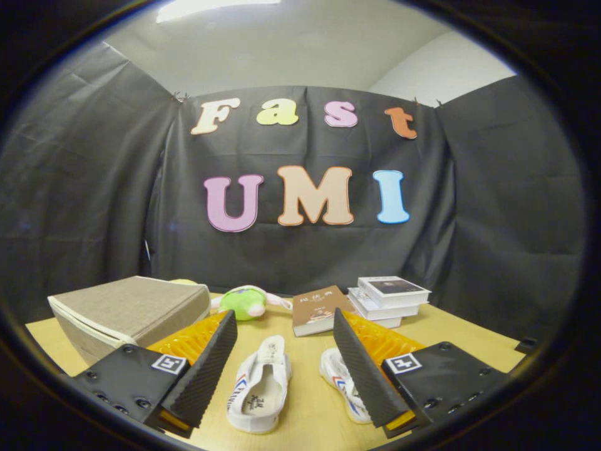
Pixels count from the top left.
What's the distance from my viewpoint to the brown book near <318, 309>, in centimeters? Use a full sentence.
The camera is separated from the brown book near <318, 309> by 55.2cm.

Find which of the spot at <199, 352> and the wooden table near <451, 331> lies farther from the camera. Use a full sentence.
Between the spot at <199, 352> and the wooden table near <451, 331>, the one lying at greater depth is the wooden table near <451, 331>.

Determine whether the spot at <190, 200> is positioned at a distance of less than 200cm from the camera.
yes

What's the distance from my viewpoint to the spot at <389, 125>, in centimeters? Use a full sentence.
Seen from the camera, the spot at <389, 125> lies at a depth of 98.8cm.

